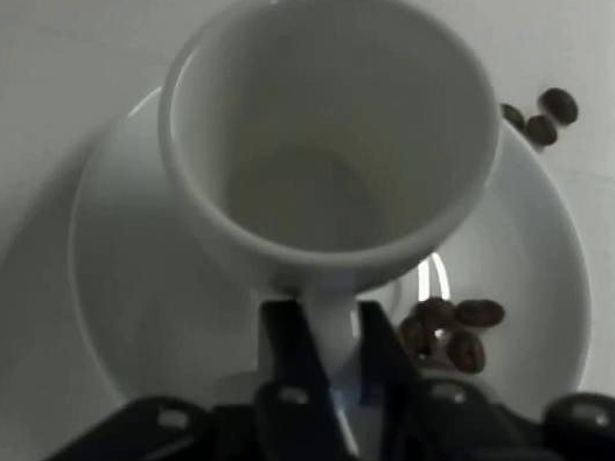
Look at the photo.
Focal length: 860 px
**Question:** Where in the image do you see a tea cup, and how far from the camera (in cm)?
**Answer:** <328, 121>, 19 centimetres

**Question:** How far away does the white saucer at <144, 293> sit from the point where this was shot (cm)? Just the number.
**Answer:** 19

